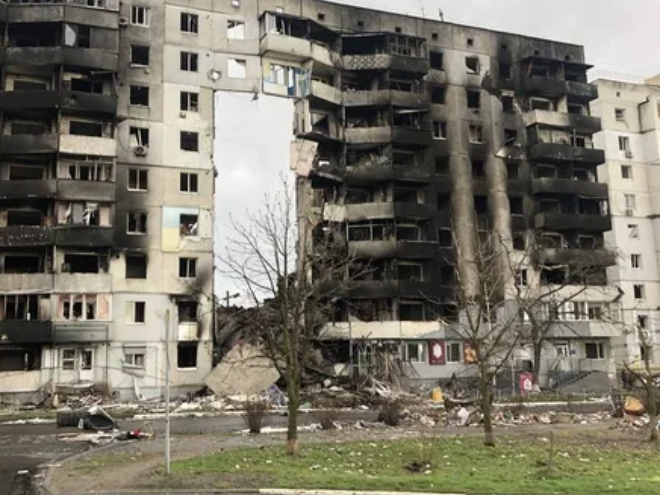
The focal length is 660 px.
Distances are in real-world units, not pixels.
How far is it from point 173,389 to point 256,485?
108ft

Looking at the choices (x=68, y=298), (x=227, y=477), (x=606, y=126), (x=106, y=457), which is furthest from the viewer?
(x=606, y=126)

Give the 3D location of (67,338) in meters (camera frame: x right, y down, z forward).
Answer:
(-17.12, 5.93, 42.31)

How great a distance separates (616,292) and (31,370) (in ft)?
159

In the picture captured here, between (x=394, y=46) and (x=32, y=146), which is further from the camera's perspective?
(x=394, y=46)

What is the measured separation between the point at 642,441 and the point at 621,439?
625mm

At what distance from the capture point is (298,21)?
54.5 metres

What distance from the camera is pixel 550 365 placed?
55911 mm

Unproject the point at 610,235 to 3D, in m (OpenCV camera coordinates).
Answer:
(27.74, -1.24, 67.62)

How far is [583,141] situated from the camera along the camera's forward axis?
2595 inches

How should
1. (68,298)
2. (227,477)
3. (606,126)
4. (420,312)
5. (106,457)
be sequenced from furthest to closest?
(606,126), (420,312), (68,298), (106,457), (227,477)

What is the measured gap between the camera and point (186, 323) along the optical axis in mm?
46399

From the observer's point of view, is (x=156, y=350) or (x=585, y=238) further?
(x=585, y=238)

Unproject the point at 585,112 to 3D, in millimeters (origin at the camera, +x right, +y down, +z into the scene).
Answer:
(24939, -13247, 66420)

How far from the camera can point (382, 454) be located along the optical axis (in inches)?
694

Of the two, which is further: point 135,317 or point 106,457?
point 135,317

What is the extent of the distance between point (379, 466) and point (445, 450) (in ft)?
11.1

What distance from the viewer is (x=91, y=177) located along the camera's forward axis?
45678mm

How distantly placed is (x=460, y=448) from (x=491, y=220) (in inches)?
1661

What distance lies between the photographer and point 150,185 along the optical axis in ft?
156

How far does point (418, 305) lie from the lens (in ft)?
179

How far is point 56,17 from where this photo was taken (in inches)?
1779

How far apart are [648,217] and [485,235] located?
2158 centimetres
